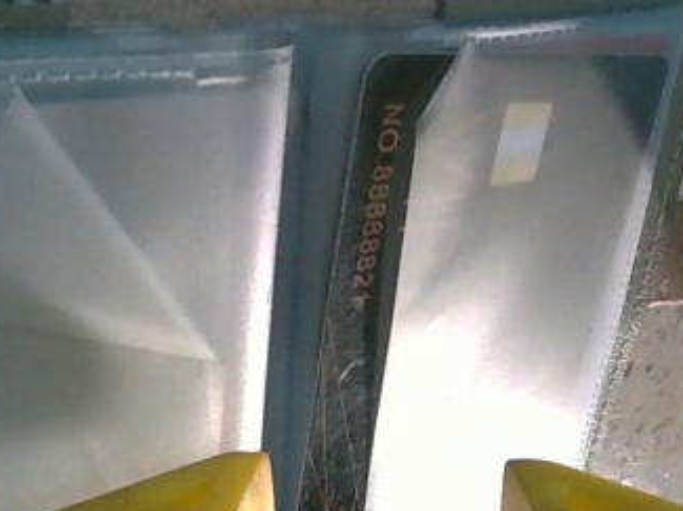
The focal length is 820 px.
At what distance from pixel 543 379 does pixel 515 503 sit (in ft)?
0.158

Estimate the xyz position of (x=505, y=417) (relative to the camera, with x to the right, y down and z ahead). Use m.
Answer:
(0.026, 0.025, 0.129)

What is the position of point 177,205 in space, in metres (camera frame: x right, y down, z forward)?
(-0.016, -0.005, 0.081)

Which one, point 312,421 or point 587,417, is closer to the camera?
point 312,421

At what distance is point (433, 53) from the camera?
8.8 cm

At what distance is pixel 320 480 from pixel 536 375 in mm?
40

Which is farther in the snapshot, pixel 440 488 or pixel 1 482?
pixel 440 488

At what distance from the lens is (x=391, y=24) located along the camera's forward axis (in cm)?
9.5

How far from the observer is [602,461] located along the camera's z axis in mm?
175

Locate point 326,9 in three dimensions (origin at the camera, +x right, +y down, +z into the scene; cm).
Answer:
(-0.2, -2.7, 8.9)

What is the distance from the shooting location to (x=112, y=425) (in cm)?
8.9

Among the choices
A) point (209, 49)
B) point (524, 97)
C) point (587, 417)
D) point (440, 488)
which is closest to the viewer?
point (209, 49)

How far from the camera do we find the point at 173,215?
3.19 inches

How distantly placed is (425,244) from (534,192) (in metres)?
0.019

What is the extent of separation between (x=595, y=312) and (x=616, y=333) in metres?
0.015

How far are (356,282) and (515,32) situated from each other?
0.036 m

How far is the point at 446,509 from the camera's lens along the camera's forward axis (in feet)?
0.430

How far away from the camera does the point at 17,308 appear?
0.078 m

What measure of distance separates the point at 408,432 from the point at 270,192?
0.046m

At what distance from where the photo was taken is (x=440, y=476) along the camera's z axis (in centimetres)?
12.6

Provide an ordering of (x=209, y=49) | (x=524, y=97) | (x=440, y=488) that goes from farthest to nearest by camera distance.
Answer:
1. (x=440, y=488)
2. (x=524, y=97)
3. (x=209, y=49)

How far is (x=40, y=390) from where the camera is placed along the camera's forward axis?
83mm

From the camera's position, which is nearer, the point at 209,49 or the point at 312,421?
the point at 209,49
